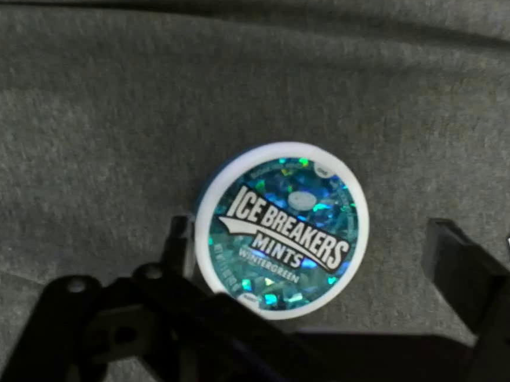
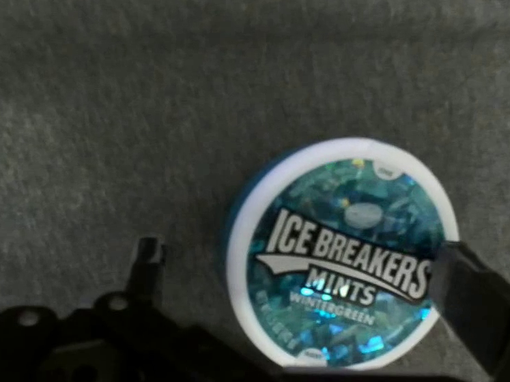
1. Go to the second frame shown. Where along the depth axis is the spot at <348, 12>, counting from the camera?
16.7 cm
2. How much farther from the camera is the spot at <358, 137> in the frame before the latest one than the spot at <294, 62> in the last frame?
4.0 cm
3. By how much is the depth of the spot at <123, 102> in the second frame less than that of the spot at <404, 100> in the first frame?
5.6 cm
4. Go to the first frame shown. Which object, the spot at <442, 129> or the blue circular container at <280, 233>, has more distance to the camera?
the spot at <442, 129>
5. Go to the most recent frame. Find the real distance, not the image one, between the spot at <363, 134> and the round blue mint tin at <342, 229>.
4.1 cm
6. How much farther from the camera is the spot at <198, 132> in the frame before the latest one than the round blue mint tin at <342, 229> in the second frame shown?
2.9 cm
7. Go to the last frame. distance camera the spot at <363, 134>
18.7 cm
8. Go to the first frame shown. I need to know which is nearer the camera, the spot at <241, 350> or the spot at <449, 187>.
the spot at <241, 350>
